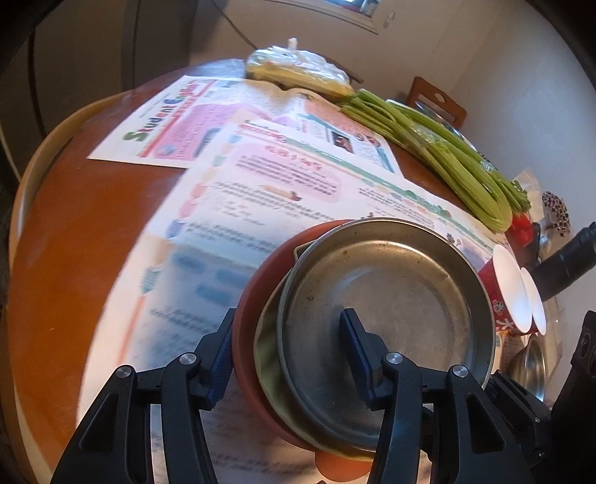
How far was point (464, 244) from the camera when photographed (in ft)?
0.837

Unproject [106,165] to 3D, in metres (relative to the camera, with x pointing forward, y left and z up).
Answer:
(0.153, 0.179, 0.086)

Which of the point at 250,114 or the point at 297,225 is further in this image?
the point at 250,114

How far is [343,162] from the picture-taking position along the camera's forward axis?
24.7 cm

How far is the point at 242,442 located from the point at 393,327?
110 mm

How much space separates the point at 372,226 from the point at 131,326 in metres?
0.158

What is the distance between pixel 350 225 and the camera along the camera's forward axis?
0.132 m

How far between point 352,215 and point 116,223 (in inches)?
7.90

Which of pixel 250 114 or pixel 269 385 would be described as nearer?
pixel 269 385

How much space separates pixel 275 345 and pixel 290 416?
3.4cm

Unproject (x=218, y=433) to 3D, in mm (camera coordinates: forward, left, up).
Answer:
(92, 41, -97)

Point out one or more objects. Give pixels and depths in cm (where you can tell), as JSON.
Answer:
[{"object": "orange plate", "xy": [257, 290], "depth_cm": 11.3}, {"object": "yellow fluted dish", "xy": [268, 357], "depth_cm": 9.4}, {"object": "plastic bag", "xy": [298, 70], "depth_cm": 30.6}, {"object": "round wooden table", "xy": [82, 231]}, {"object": "steel bowl", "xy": [528, 365]}, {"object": "steel plate", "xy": [387, 298], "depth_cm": 13.2}]

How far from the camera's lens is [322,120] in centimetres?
29.4

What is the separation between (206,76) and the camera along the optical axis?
299 mm

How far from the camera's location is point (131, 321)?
10.6 cm

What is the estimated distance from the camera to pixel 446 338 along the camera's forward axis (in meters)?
0.119

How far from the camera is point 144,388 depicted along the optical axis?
6.0 cm

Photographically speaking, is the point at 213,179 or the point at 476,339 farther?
the point at 213,179
